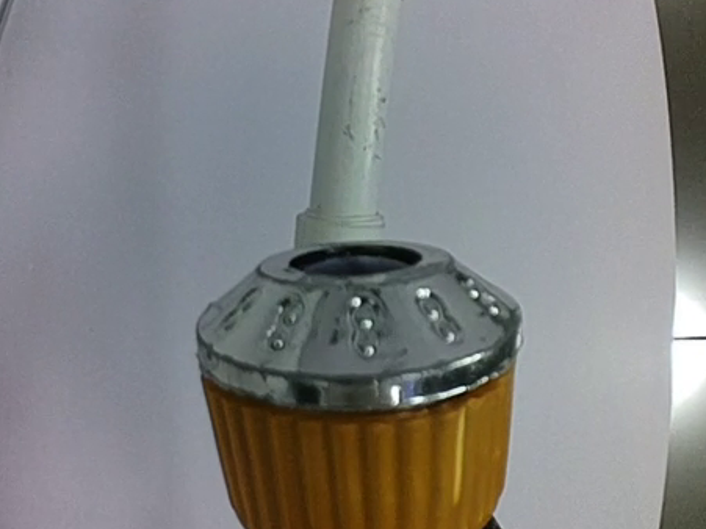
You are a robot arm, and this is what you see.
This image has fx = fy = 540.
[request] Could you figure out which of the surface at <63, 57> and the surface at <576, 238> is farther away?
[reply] Farther: the surface at <576, 238>
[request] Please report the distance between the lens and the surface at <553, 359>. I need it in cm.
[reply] Its depth is about 61.6cm.
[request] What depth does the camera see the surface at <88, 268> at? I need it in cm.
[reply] I'd say 53.9cm.
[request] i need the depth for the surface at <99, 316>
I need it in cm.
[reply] Around 53.6cm.
